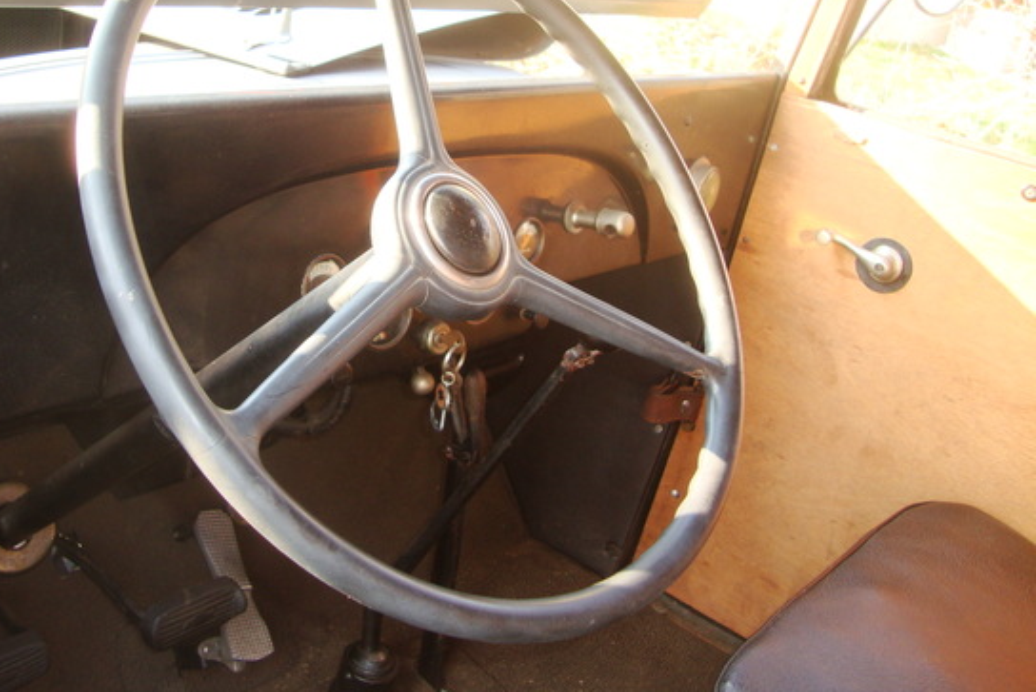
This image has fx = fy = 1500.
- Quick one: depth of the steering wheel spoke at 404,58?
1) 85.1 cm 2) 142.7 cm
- 1)
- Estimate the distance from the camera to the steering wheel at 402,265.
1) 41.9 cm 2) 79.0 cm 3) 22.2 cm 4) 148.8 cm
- 2)
